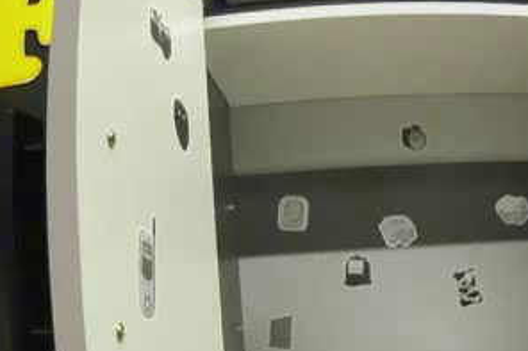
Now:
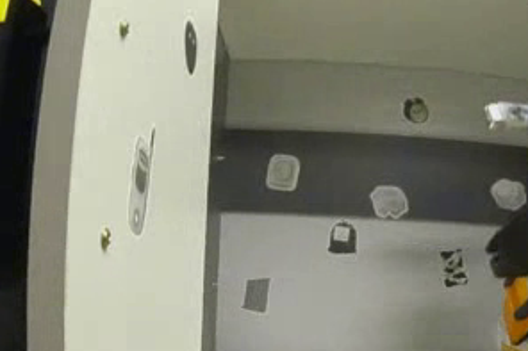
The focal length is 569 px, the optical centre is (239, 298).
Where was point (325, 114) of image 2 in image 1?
[327, 152]
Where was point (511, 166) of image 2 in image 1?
[512, 181]
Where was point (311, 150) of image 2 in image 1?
[317, 189]
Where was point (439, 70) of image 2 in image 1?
[431, 95]
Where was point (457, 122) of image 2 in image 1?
[455, 144]
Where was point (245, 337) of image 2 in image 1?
out of view
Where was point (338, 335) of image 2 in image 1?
out of view
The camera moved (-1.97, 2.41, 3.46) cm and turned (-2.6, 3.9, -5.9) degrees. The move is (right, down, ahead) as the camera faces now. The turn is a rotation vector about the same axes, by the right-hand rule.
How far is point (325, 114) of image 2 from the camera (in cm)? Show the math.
Match in image 1: (327, 152)
Lens distortion: too large to triangulate
Estimated depth ≈ 66.9 cm
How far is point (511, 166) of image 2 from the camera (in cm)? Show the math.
Match in image 1: (512, 181)
Lens distortion: too large to triangulate
Estimated depth ≈ 65.1 cm
